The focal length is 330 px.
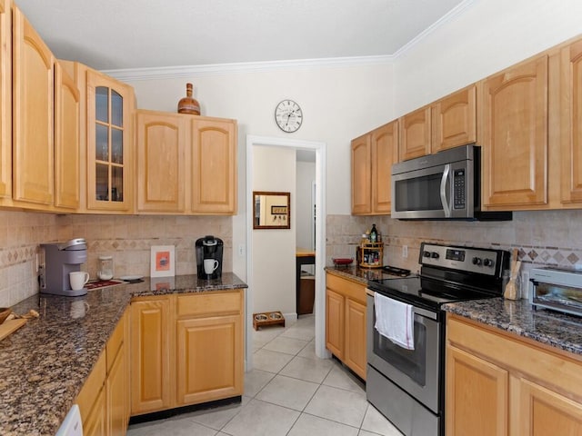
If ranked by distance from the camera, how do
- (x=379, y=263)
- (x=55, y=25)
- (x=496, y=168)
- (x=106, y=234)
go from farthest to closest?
(x=379, y=263)
(x=106, y=234)
(x=55, y=25)
(x=496, y=168)

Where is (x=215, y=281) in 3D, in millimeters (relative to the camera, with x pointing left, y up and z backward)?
(582, -484, -2539)

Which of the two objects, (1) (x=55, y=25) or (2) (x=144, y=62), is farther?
(2) (x=144, y=62)

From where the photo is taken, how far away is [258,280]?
171 inches

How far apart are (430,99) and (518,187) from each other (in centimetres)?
145

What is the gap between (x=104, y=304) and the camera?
1.88 m

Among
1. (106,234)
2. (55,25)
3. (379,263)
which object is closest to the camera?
(55,25)

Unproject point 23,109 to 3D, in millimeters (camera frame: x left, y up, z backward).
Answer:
(1042, 423, -1289)

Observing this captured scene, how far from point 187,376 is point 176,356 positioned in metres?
0.17

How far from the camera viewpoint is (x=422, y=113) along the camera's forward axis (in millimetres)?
2359

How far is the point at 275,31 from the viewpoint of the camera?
254 centimetres

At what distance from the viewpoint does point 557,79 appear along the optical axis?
154cm

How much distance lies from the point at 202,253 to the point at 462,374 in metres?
1.91

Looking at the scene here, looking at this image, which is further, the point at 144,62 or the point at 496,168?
the point at 144,62

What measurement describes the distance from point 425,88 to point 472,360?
2.27 meters

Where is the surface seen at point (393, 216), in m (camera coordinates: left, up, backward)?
(-0.81, 0.01, -2.63)

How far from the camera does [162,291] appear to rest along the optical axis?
7.29 ft

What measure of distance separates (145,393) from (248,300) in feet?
3.54

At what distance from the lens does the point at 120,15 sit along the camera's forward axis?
2.17 metres

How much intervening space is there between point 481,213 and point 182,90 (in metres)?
2.53

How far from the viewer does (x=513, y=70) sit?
1723 mm

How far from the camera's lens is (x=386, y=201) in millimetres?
2791
